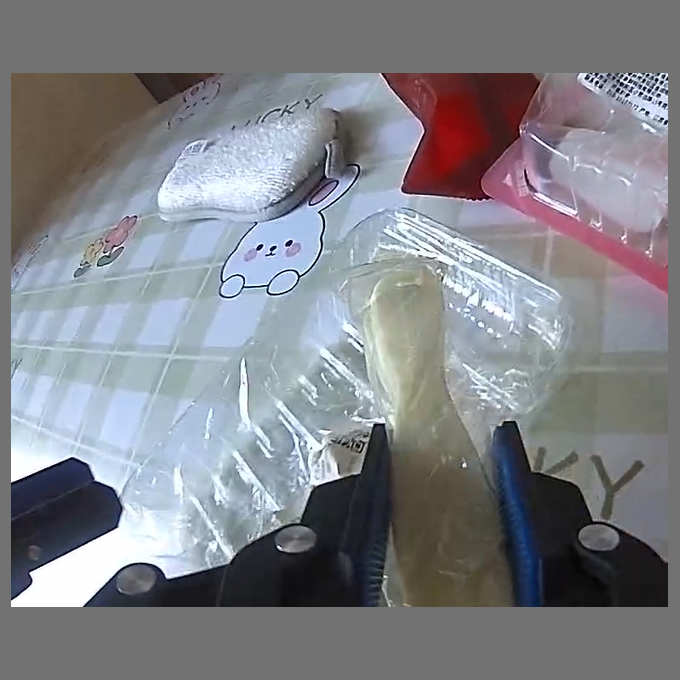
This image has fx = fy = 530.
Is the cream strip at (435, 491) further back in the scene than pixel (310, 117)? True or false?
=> false
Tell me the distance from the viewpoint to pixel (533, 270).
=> 19cm
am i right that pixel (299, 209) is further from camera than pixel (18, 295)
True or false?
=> false
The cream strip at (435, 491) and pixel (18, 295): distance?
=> 56cm
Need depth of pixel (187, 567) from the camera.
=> 21cm
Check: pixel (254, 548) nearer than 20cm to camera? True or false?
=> true
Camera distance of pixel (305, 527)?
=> 9cm
